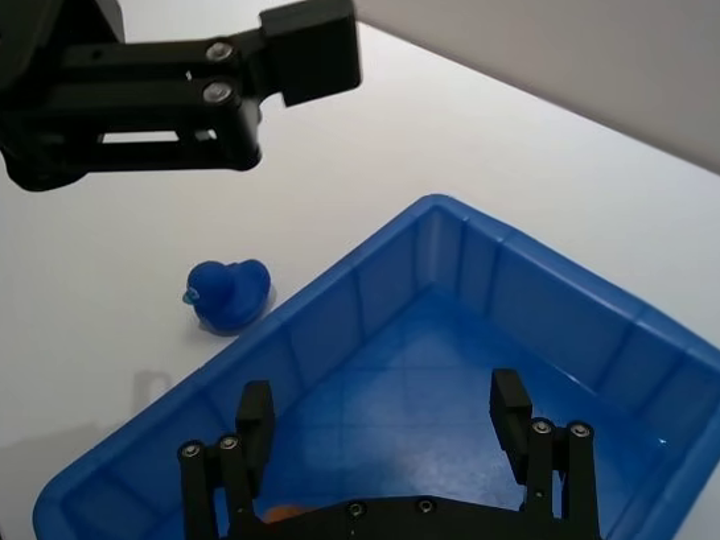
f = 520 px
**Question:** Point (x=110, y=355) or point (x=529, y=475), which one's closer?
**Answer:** point (x=529, y=475)

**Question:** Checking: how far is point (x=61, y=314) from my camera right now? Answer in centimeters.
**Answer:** 35.3

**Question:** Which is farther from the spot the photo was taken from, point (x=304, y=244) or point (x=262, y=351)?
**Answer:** point (x=304, y=244)

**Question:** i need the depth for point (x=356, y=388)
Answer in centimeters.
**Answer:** 29.6

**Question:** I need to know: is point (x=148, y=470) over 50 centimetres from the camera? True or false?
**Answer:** false

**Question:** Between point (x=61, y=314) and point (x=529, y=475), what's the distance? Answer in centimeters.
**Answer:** 33.5

